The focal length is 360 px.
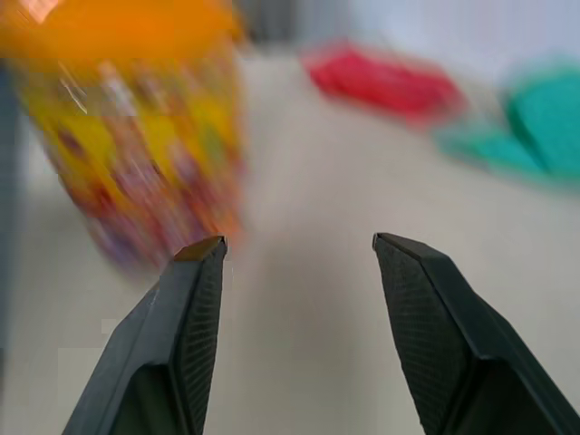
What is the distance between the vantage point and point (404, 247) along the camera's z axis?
82 mm

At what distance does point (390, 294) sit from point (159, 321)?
59 mm

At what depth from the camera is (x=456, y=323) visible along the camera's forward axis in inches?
2.37

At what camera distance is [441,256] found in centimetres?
7.5

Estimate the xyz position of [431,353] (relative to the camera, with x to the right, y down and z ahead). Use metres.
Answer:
(0.028, 0.026, 0.068)

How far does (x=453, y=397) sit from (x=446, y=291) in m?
0.018

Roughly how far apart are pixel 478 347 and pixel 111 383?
5.9 centimetres

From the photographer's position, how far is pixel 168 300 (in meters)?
0.066

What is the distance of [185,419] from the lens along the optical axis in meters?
0.063

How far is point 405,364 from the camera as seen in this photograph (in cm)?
8.1

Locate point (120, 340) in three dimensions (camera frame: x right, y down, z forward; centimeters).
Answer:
(-2.9, 2.1, 6.2)

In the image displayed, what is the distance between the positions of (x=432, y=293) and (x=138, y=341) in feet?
0.176

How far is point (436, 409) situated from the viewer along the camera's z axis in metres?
0.066

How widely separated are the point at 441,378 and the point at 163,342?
0.050 m

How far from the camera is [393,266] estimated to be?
0.089 meters

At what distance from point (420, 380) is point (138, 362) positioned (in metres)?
0.055

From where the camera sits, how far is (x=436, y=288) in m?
0.067

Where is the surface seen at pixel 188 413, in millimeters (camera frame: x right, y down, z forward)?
(-17, 35, 63)
